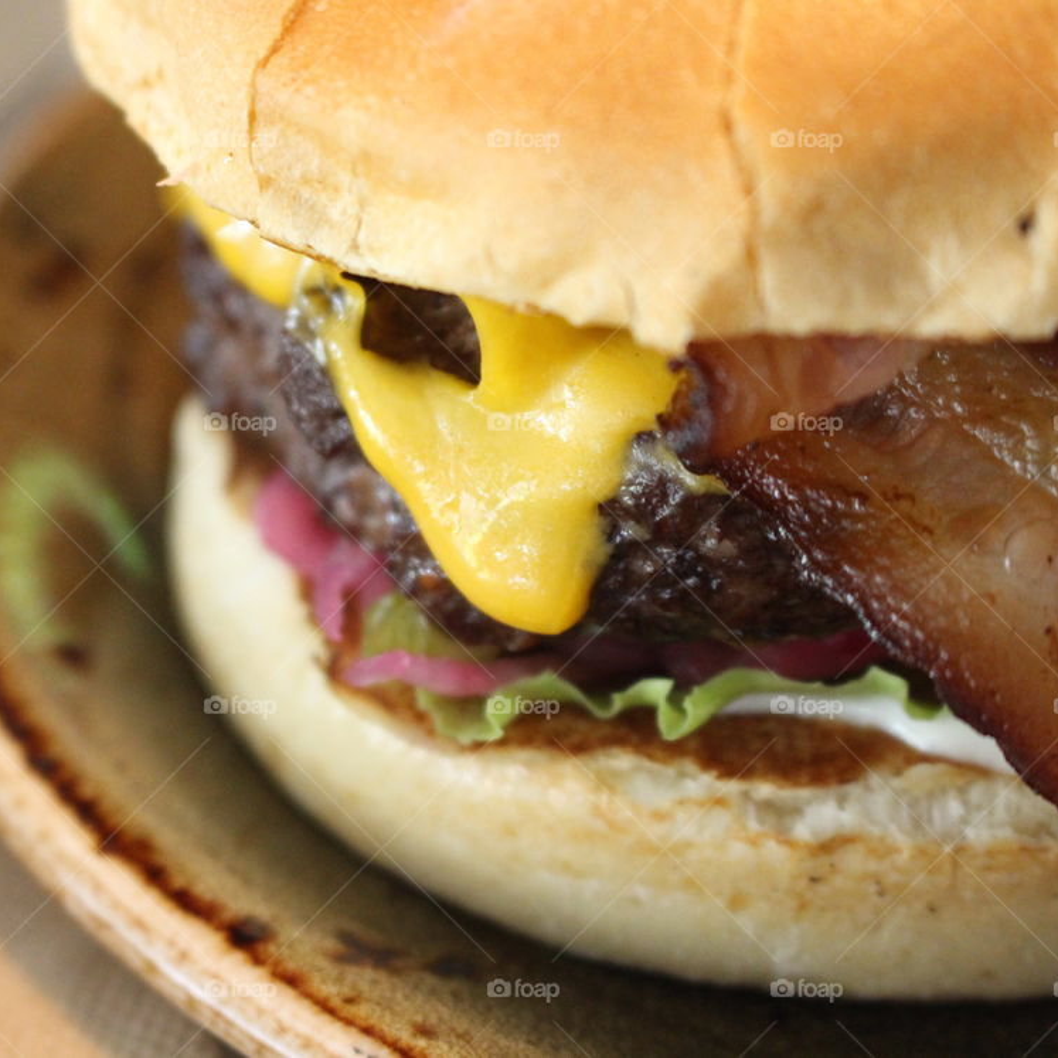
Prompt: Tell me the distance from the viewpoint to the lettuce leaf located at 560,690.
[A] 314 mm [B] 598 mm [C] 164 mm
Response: C

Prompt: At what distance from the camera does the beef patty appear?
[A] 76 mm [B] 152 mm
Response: B

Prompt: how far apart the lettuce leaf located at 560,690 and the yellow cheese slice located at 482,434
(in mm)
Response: 22 mm

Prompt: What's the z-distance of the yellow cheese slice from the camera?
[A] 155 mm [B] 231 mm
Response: A

